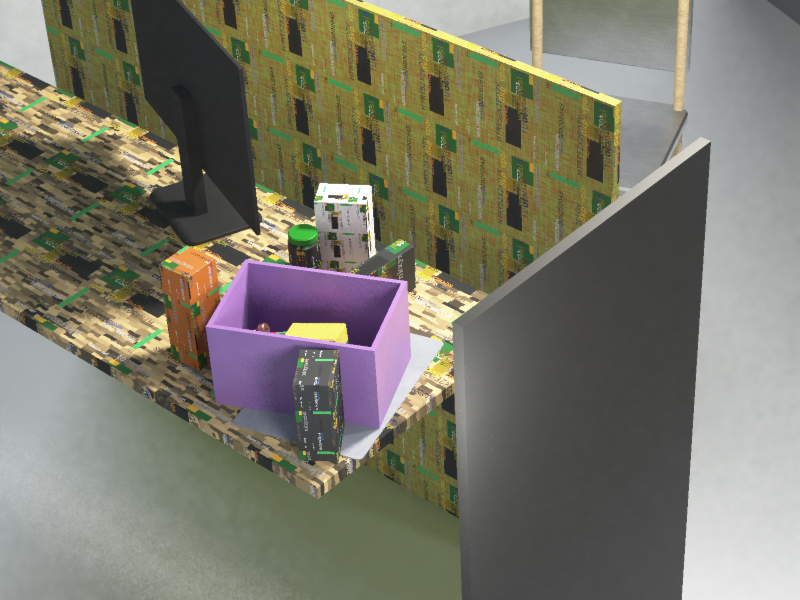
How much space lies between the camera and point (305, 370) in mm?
3127

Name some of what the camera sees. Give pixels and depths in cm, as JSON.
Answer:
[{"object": "monitor", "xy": [199, 121], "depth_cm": 364.8}, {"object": "box", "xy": [344, 225], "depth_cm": 355.1}]

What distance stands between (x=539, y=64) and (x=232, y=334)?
1967mm

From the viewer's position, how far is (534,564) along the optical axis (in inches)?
121.77

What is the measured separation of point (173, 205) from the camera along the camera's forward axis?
3.818 meters

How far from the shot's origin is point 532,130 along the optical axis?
11.717 ft

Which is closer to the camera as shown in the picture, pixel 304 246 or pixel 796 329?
pixel 304 246

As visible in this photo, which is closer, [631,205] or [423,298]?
[631,205]

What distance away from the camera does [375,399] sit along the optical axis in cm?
321.8

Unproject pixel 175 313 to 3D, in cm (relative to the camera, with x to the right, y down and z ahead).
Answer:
(-39.8, 2.4, 336.0)

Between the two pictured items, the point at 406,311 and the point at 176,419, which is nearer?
the point at 406,311

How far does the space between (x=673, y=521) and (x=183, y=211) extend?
3.775 feet

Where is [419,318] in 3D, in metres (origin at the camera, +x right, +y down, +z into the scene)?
(0.036, 0.034, 3.501)

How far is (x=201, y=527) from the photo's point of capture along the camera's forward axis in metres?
4.388

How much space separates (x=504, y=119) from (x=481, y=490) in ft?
3.212

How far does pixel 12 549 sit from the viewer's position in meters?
4.358

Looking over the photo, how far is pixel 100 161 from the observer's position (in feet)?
13.060

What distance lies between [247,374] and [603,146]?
2.558 feet
